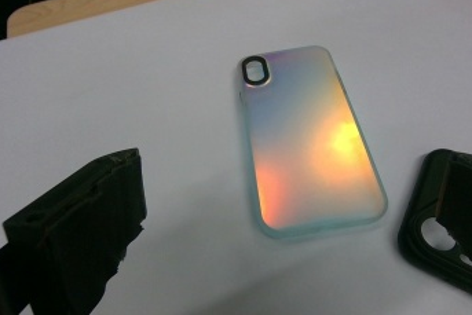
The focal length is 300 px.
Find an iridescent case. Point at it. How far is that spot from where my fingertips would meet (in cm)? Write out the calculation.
Where the fingertips would meet: at (288, 170), depth ≈ 11.4 cm
Iridescent case: at (318, 187), depth ≈ 17.8 cm
Ahead = object depth - fingertip depth = 17.8 - 11.4 = 6.4 cm
Right of the fingertips ≈ 2.4 cm
Down from the fingertips ≈ 1.5 cm
Total distance = √(ahead² + right² + down²) = √(6.4² + 2.4² + 1.5²) = 7.0 cm
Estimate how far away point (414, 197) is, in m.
0.17
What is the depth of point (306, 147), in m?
0.19
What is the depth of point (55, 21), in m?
0.32
